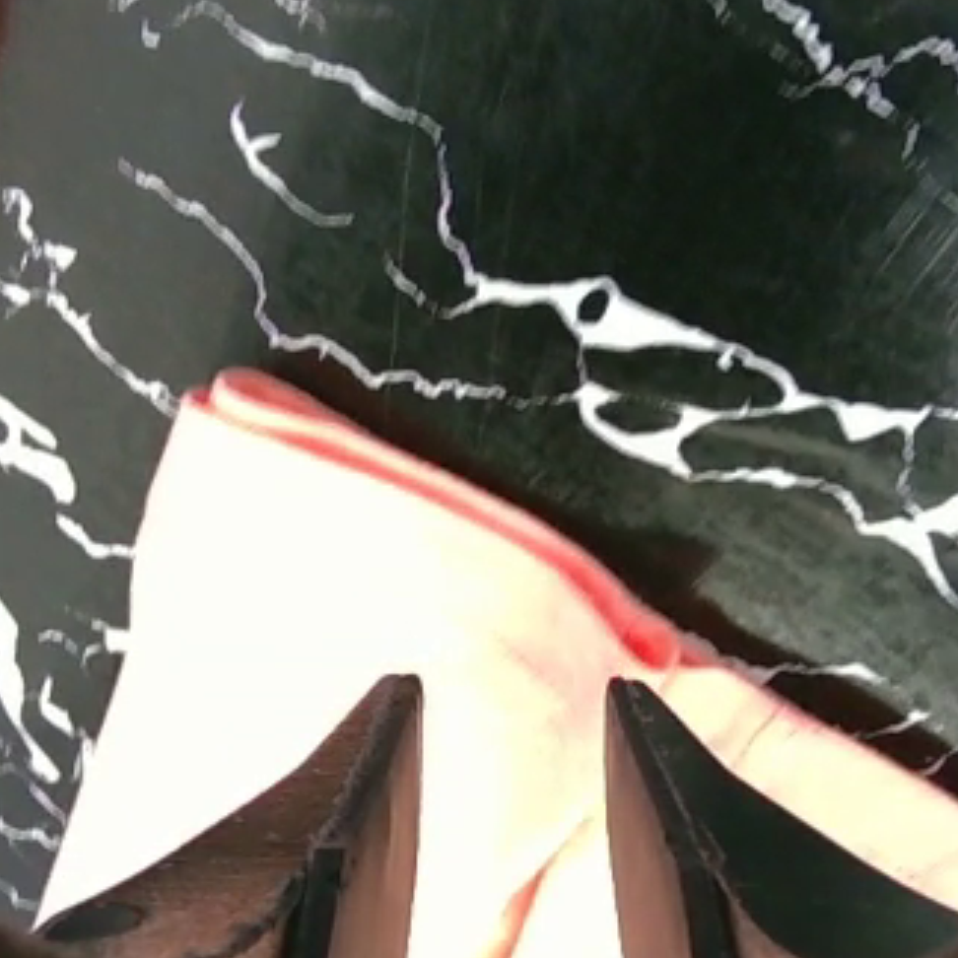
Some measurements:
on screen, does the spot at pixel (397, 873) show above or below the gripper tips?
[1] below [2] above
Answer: 1
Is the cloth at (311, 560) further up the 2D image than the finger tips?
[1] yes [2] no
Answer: 1
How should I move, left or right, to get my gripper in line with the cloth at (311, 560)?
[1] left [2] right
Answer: 1
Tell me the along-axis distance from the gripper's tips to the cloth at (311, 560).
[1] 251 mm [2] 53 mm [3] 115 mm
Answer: 2
